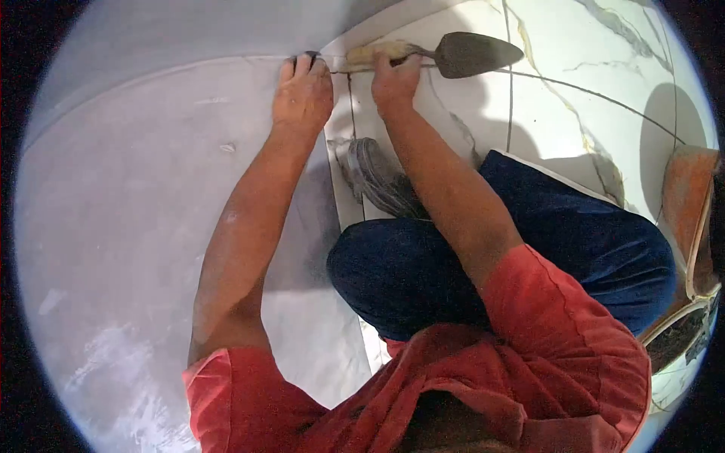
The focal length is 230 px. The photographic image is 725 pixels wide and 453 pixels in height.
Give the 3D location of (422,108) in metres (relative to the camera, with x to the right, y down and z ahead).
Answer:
(0.093, -0.211, 0.381)

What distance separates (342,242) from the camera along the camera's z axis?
37.3cm

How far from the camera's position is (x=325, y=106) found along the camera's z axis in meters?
0.301

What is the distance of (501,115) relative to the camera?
0.317 metres

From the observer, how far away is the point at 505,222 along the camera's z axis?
0.260m

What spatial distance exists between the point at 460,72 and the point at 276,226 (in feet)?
1.027

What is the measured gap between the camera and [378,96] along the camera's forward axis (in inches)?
12.44

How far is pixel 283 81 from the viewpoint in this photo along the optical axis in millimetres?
262

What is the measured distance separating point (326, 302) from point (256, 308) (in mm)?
297

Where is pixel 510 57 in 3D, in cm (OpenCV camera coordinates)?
(17.9, -21.5, 20.1)

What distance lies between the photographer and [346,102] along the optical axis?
16.61 inches

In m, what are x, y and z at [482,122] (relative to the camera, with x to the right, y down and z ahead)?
(0.191, -0.175, 0.341)

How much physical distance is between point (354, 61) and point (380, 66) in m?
0.093

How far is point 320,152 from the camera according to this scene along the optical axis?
39.9 cm

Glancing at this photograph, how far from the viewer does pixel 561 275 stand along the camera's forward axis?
6.61 inches
